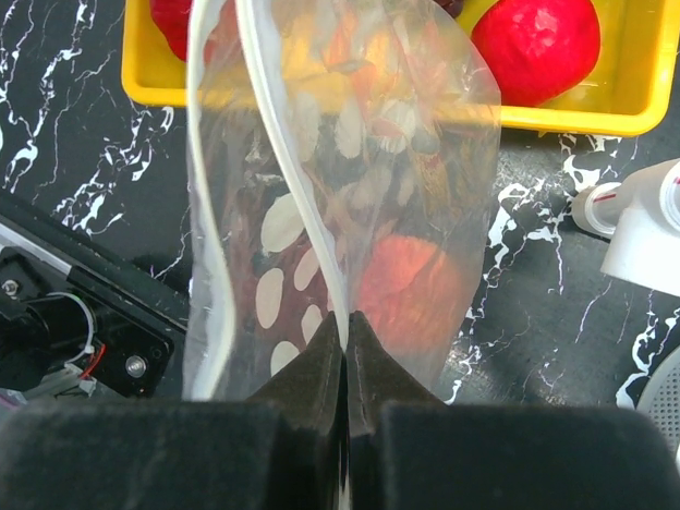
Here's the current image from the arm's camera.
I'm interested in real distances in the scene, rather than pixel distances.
**How long would a straight line from the spot at pixel (669, 435) to the spot at pixel (331, 407) be? Tell me briefly.**
Roughly 333 mm.

**Can you tell me which is farther away, the spot at pixel (510, 201) or the spot at pixel (679, 199)? Answer in a sentence.**
The spot at pixel (510, 201), it's more distant.

**Which is further off, the spot at pixel (569, 350) or the spot at pixel (331, 407)? Answer in a sentence.**
The spot at pixel (569, 350), it's more distant.

**What distance separates the spot at pixel (669, 435) from the camera? Tell me briefly.**
Around 306 mm.

**please estimate depth for the spot at pixel (571, 40)
Tell me briefly.**
Roughly 279 mm.

**What distance separates the spot at pixel (512, 383) from the camera? Tell me briefly.**
Close to 368 mm.

